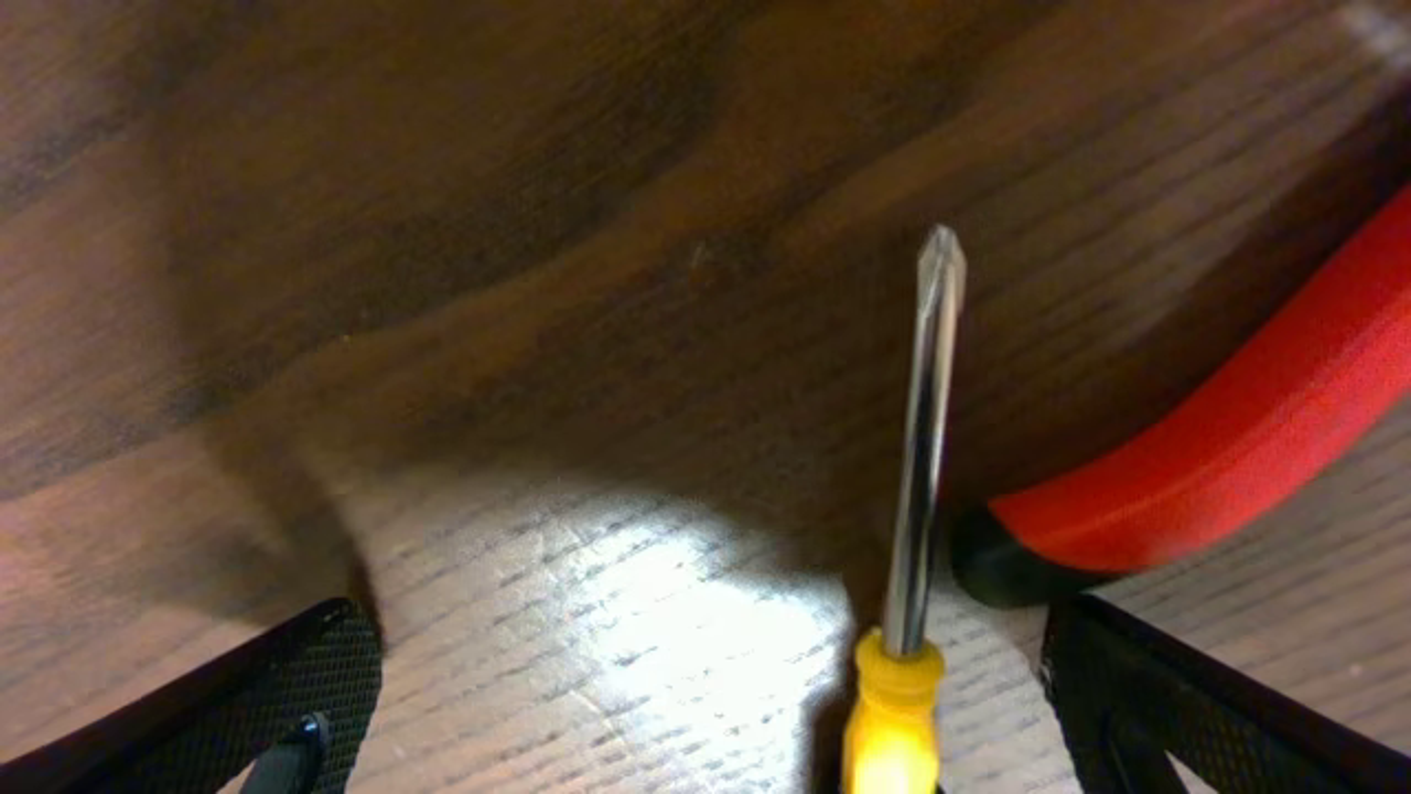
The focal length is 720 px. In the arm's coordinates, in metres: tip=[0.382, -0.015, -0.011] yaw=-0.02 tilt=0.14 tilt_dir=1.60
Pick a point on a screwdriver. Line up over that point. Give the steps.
Screwdriver: at (889, 737)
Where the gripper would land: (697, 644)
Offset right in the image ≈ 0.025 m
Offset up in the image ≈ -0.007 m
Image right, in the arm's axes = (cos(yaw), sin(yaw)) = (cos(-0.02), sin(-0.02)) = (1.000, -0.020)
Image up, in the arm's axes = (-sin(yaw), cos(yaw)) = (0.020, 1.000)
Move = offset right × image right + offset up × image up = 0.025 × (1.000, -0.020) + (-0.007) × (0.020, 1.000) = (0.025, -0.007) m
Goal = tip + move = (0.382, -0.015) + (0.025, -0.007) = (0.407, -0.022) m
Length of the move = √(0.025² + (-0.007)²) = 0.026 m
Lined up to begin with (within 0.02 m)? 0.026 ≥ 0.02, so no
